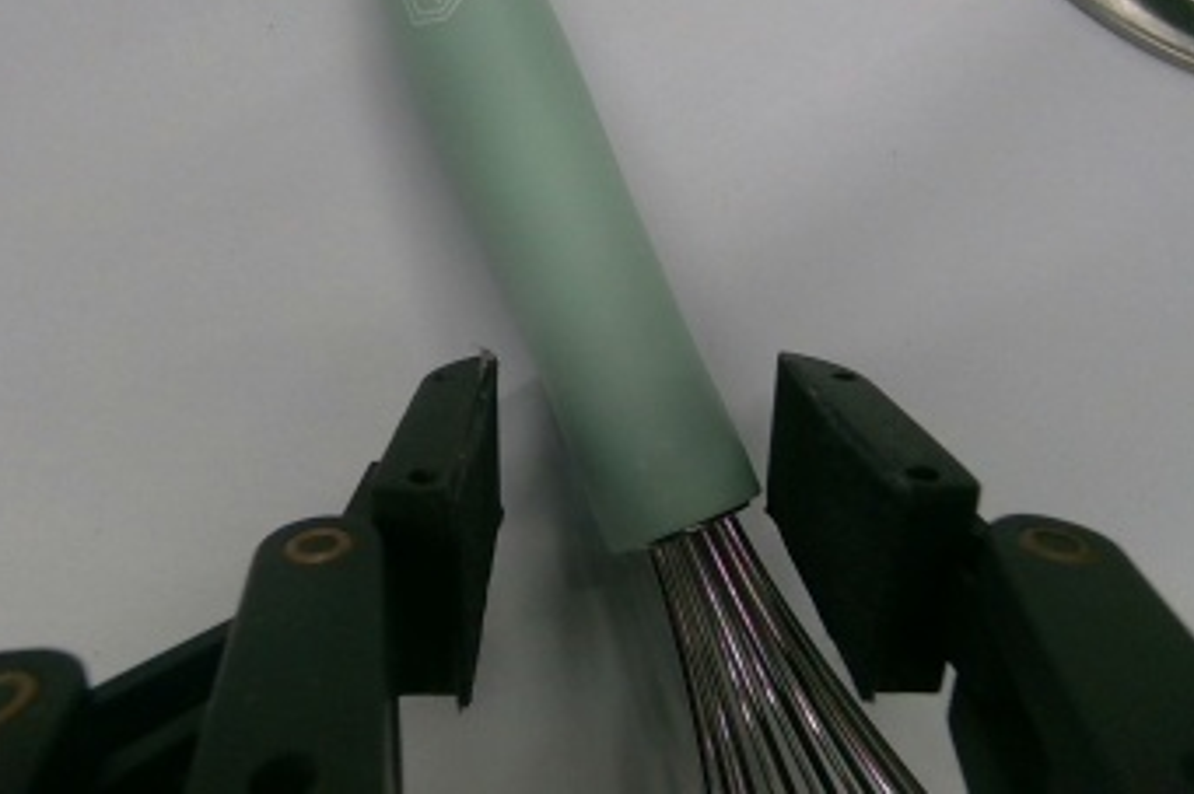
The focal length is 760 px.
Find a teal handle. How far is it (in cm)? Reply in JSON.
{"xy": [667, 473], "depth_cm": 9.6}
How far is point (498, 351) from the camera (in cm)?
12.4
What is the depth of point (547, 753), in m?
0.116
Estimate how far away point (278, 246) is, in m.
0.125
